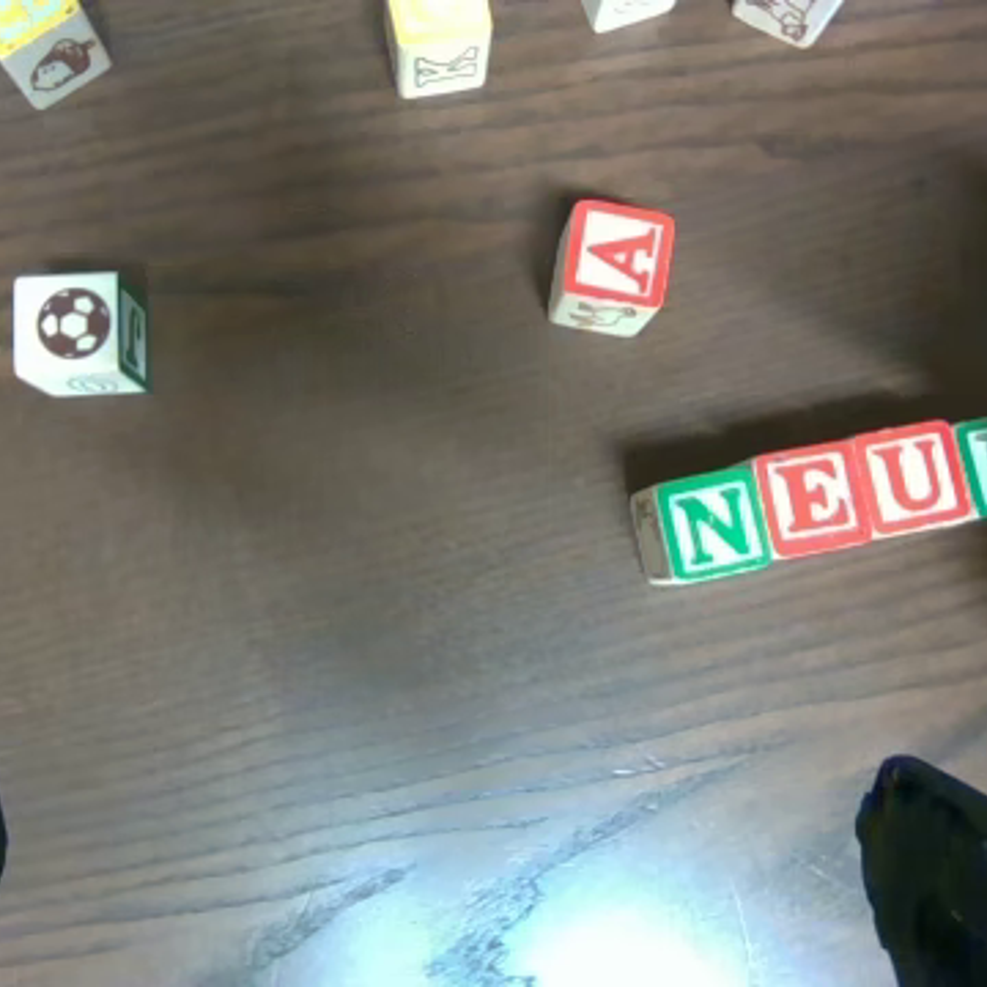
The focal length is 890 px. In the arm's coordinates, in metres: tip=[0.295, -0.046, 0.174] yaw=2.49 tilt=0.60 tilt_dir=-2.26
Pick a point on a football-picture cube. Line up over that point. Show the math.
Football-picture cube: at (75, 333)
Spot straight below the gripper: (405, 692)
Offset right in the image ≈ -0.095 m
Offset up in the image ≈ 0.102 m
Image right, in the arm's axes = (cos(yaw), sin(yaw)) = (cos(2.49), sin(2.49)) = (-0.795, 0.606)
Image up, in the arm's axes = (-sin(yaw), cos(yaw)) = (-0.606, -0.795)
Move = offset right × image right + offset up × image up = -0.095 × (-0.795, 0.606) + 0.102 × (-0.606, -0.795) = (0.014, -0.139) m
New position = tip + move = (0.295, -0.046) + (0.014, -0.139) = (0.309, -0.185) m
Length of the move = √(0.014² + (-0.139)²) = 0.140 m
Lined up before the move (within 0.02 m)? 0.140 ≥ 0.02, so no
